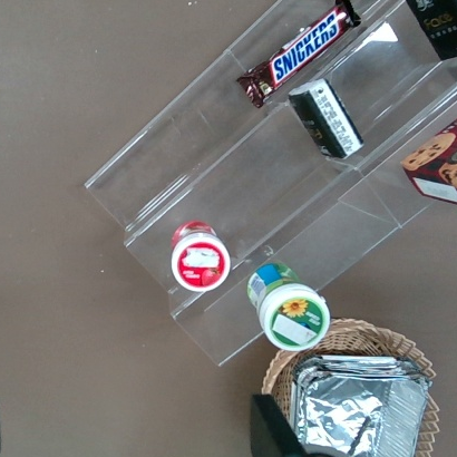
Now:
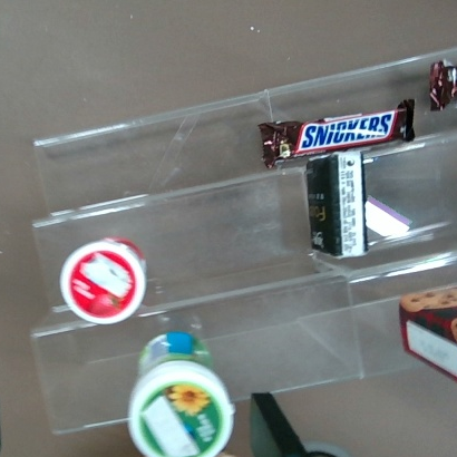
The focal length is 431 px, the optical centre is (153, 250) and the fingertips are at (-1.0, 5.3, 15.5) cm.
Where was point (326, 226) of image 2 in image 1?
[325, 141]
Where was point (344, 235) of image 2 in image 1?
[342, 141]
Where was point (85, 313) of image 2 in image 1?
[200, 288]
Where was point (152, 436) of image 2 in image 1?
[285, 338]
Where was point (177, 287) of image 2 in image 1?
[243, 231]
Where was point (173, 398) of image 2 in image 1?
[286, 312]
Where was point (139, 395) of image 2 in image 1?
[265, 320]
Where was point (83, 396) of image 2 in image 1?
[224, 335]
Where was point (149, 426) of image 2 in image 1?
[281, 333]
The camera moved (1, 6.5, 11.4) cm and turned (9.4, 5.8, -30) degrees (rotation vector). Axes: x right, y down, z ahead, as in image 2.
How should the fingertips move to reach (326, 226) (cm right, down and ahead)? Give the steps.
In image 1: (325, 141)
Lens distortion: small
Without the rotation = (325, 141) rotated by (-9.4, -5.8, 30) degrees = (288, 297)
Parallax in y = 297 - 226 = 71 px
Pixels from centre = 297 - 250 = 47 px
Depth = (focal length * move down - pixels from centre * move ahead) / parallax = (431 * 6.5 - 47 * 11.4) / 71 = (2801.5 - 535.8) / 71 = 2265.7 / 71 = 31.9 cm
Right of the camera = (x - centre x) * depth / focal length = (326 - 153) * 31.9 / 431 = 12.8 cm
Down from the camera = (y - centre y) * depth / focal length = (226 - 250) * 31.9 / 431 = -1.8 cm
From the fingertips = (right, down, depth) - fingertips = (12.8, -1.8, 31.9) - (-1.0, 5.3, 15.5) = (13.8, -7.1, 16.4) cm
Between the fingers? no
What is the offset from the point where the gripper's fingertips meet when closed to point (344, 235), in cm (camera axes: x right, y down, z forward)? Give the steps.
In image 1: (342, 141)
Lens distortion: small
Without the rotation = (342, 141) rotated by (-9.4, -5.8, 30) degrees = (302, 306)
Parallax in y = 306 - 235 = 71 px
Pixels from centre = 306 - 250 = 56 px
Depth = (focal length * move down - pixels from centre * move ahead) / parallax = (431 * 6.5 - 56 * 11.4) / 71 = (2801.5 - 638.4) / 71 = 2163.1 / 71 = 30.5 cm
Right of the camera = (x - centre x) * depth / focal length = (344 - 153) * 30.5 / 431 = 13.5 cm
Down from the camera = (y - centre y) * depth / focal length = (235 - 250) * 30.5 / 431 = -1.1 cm
From the fingertips = (right, down, depth) - fingertips = (13.5, -1.1, 30.5) - (-1.0, 5.3, 15.5) = (14.5, -6.4, 15.0) cm
Between the fingers? no
